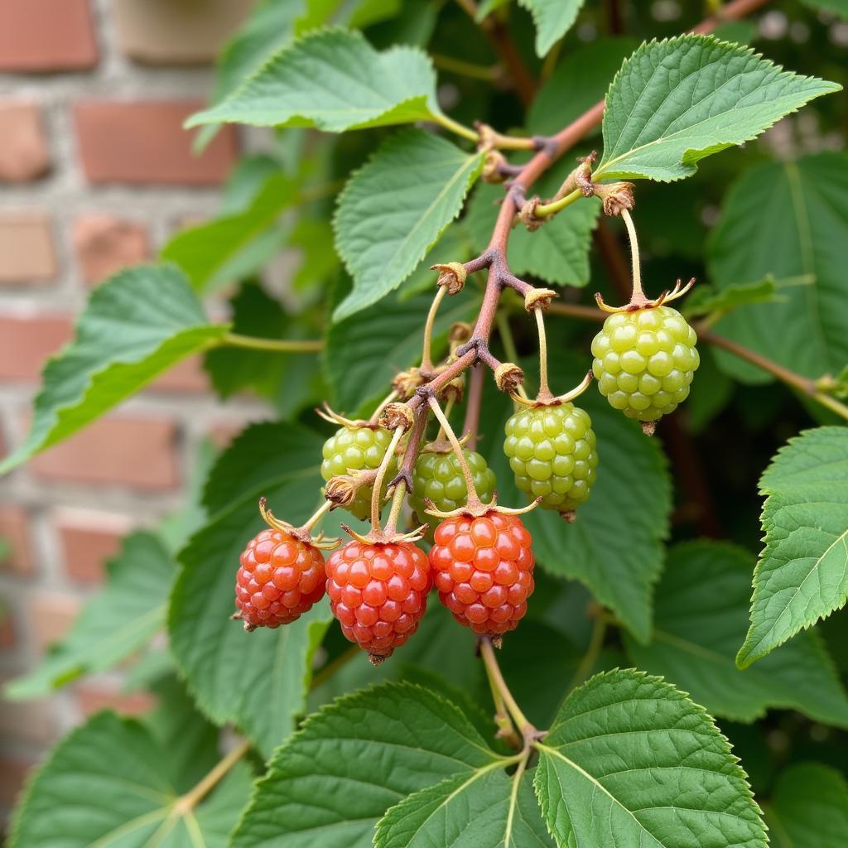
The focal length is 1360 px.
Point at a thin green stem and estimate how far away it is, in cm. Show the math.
Location: (455, 450)
Endpoints: (432, 397), (479, 502)
Apparent size = sqrt((479 - 432)**2 + (502 - 397)**2) = 115 px
Physical size ~ 2.1 cm
Distance from the camera = focal length * physical size / apparent size = 1360 * 2.1 / 115 = 24.8 cm
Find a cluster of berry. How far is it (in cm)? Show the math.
Location: (461, 497)
Endpoints: (248, 629), (692, 341)
Apparent size = sqrt((692 - 248)**2 + (629 - 341)**2) = 529 px
Physical size ~ 9.6 cm
Distance from the camera = focal length * physical size / apparent size = 1360 * 9.6 / 529 = 24.7 cm
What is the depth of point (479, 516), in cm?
24.5
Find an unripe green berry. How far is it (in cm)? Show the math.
Location: (645, 361)
Endpoints: (633, 417), (657, 306)
Apparent size = sqrt((657 - 633)**2 + (417 - 306)**2) = 114 px
Physical size ~ 2.0 cm
Distance from the camera = focal length * physical size / apparent size = 1360 * 2.0 / 114 = 23.9 cm
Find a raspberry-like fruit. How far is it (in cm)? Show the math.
Location: (484, 570)
Endpoints: (474, 518), (496, 635)
Apparent size = sqrt((496 - 474)**2 + (635 - 518)**2) = 119 px
Physical size ~ 2.1 cm
Distance from the camera = focal length * physical size / apparent size = 1360 * 2.1 / 119 = 24.0 cm
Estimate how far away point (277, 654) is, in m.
0.316
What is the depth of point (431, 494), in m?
0.255
